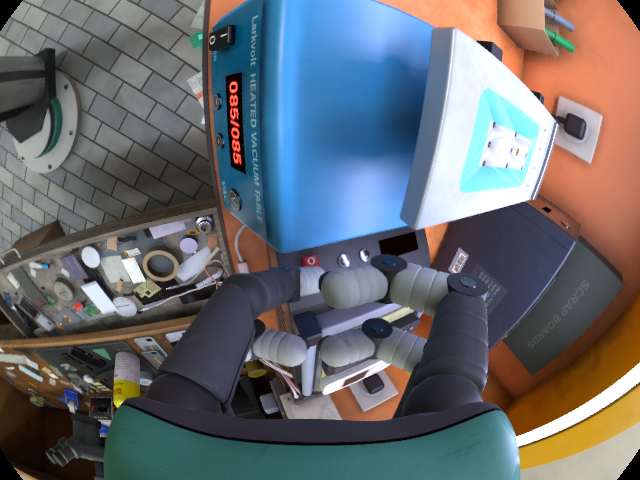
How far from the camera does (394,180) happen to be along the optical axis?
136 millimetres

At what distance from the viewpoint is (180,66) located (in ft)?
2.048

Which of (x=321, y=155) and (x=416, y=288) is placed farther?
(x=321, y=155)

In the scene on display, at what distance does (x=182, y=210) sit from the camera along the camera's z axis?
0.362m

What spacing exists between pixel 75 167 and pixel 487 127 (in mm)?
1354

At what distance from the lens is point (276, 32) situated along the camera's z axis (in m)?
0.066

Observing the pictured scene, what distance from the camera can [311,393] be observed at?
0.260 meters

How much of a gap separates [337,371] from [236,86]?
239mm

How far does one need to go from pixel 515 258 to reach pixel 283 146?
0.313 metres

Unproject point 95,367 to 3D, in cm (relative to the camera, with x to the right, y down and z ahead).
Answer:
(-69.3, 39.3, 38.4)

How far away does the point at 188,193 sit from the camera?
965 millimetres

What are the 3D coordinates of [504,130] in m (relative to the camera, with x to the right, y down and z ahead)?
(0.096, -0.057, 0.083)

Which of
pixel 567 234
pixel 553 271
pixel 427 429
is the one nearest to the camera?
pixel 427 429

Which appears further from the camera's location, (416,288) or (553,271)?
(553,271)

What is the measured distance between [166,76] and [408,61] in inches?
40.59

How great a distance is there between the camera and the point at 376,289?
0.085 m

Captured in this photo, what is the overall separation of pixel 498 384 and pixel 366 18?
67.0 cm

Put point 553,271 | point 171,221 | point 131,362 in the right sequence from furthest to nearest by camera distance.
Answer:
point 131,362, point 171,221, point 553,271

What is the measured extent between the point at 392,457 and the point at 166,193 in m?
1.185

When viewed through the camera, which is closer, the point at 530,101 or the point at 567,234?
the point at 530,101

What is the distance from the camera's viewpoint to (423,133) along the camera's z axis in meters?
0.075

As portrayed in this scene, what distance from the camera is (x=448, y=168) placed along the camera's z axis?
0.080 meters

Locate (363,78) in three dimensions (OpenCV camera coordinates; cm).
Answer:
(2.1, -7.7, 9.0)
